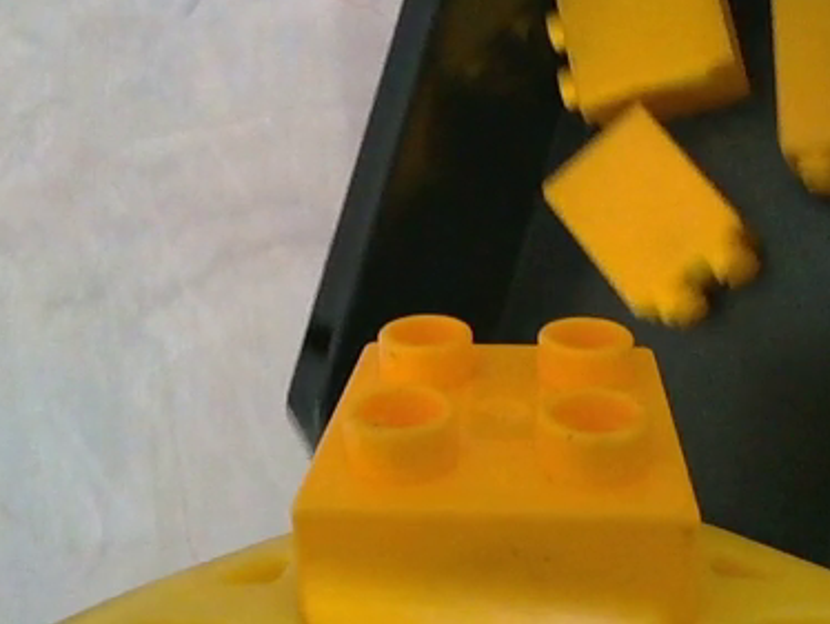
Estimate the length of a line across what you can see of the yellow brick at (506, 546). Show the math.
Actual size ≈ 2.9 cm
Opposite edges: (294, 546), (697, 546)
Size in the image = 697 − 294 = 403 px
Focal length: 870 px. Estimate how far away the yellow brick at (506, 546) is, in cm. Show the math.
Distance from the camera = focal length × actual size / size in the image = 870 × 2.9 / 403 = 6.3 cm
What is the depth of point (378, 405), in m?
0.073
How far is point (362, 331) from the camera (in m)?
0.191
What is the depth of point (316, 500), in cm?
6.4
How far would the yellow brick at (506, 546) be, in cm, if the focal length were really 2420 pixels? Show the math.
Distance from the camera = focal length × actual size / size in the image = 2420 × 2.9 / 403 = 17.4 cm
